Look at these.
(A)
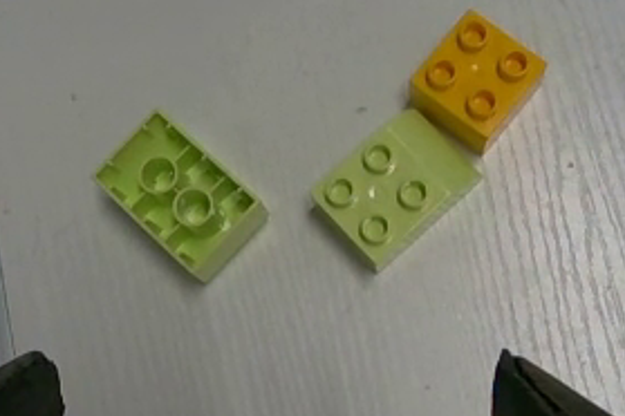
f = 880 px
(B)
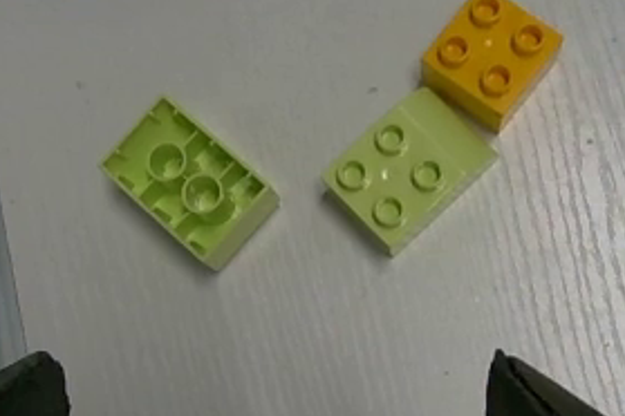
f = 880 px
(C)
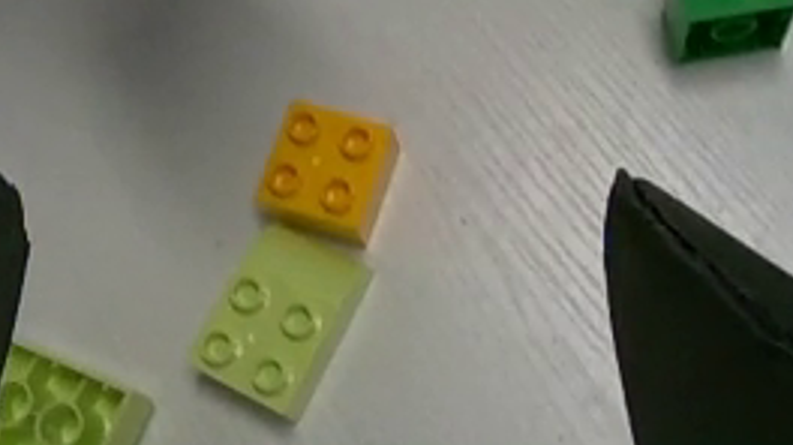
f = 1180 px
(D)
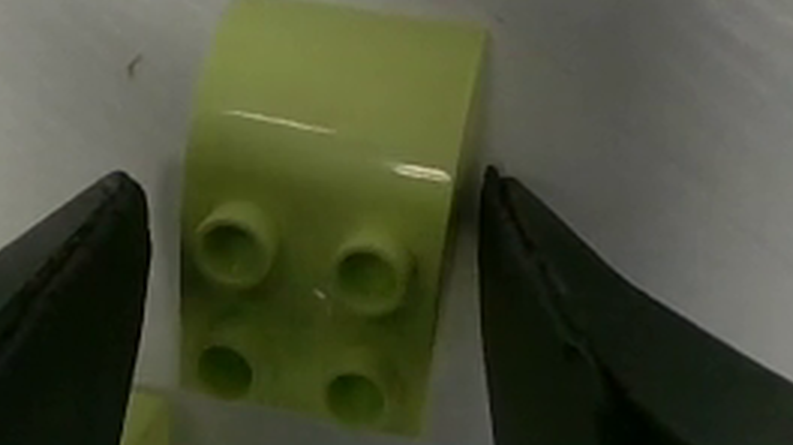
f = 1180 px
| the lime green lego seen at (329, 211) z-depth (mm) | 133 |
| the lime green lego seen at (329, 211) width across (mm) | 32 |
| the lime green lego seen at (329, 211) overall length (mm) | 49 |
